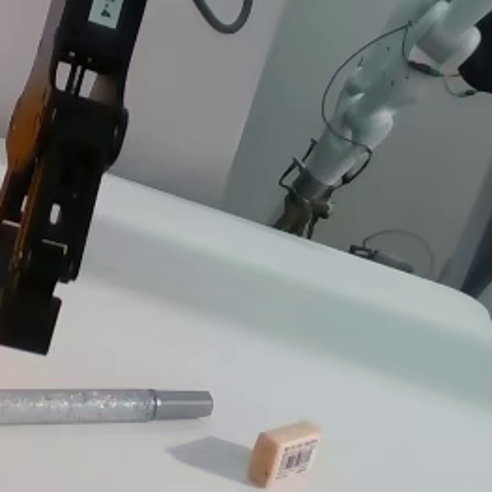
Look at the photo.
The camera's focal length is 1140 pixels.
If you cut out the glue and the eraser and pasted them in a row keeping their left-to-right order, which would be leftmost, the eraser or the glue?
The glue
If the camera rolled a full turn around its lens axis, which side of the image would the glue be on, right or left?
Left
